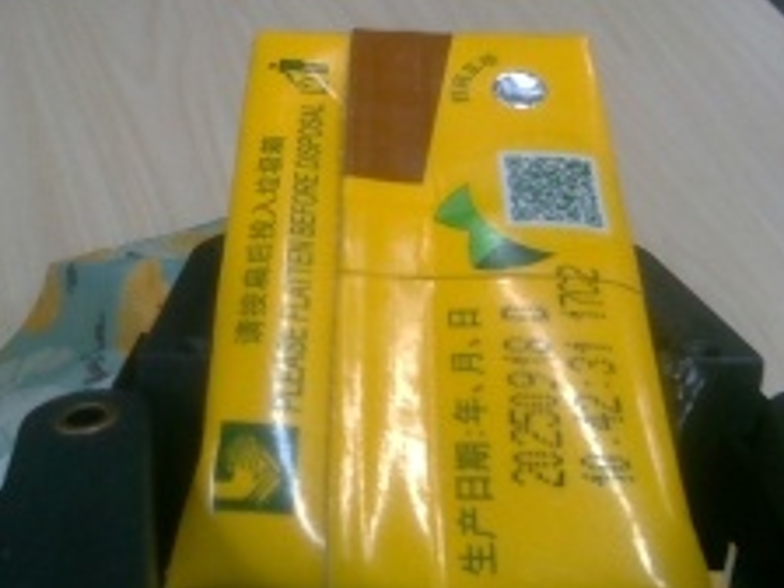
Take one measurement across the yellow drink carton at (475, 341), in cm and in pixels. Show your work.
Actual span ≈ 4.1 cm
Endpoints: (215, 341), (649, 341)
Apparent span = 649 - 215 = 434 px
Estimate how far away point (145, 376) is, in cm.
7.3
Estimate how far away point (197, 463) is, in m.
0.070
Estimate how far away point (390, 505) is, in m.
0.065
